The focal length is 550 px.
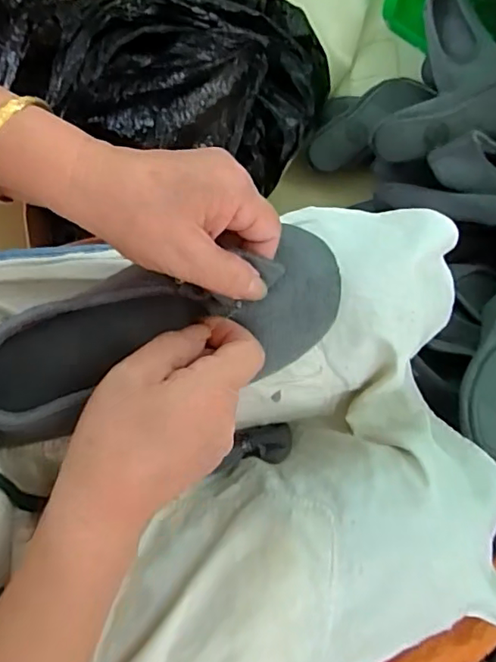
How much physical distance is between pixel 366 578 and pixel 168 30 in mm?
604

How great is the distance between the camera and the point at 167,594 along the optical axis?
36.8 cm

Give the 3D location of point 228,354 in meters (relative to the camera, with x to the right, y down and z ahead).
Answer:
(-0.010, 0.011, 0.306)

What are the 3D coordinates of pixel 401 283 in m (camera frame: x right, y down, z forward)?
(0.103, -0.033, 0.365)

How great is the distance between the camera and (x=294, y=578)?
35.6cm

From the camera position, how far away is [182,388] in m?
0.290

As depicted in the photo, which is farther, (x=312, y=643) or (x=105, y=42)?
(x=105, y=42)

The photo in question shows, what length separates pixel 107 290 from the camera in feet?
1.109

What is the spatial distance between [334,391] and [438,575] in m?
0.128

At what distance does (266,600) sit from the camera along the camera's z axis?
35.4 centimetres

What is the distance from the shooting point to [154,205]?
10.81 inches

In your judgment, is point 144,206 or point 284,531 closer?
point 144,206

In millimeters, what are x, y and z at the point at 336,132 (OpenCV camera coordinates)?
(133, -301, 797)

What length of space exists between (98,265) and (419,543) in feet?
0.898

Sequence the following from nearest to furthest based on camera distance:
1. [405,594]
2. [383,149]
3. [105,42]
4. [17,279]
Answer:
[405,594], [17,279], [105,42], [383,149]

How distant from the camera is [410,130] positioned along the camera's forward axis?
0.710 m

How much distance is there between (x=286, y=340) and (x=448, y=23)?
0.677 metres

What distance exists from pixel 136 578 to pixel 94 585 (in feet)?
0.309

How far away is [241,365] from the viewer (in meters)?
0.304

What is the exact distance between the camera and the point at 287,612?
351 millimetres

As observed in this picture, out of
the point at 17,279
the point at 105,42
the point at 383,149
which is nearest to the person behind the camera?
the point at 17,279

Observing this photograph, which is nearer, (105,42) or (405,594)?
(405,594)

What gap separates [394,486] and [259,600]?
108 millimetres
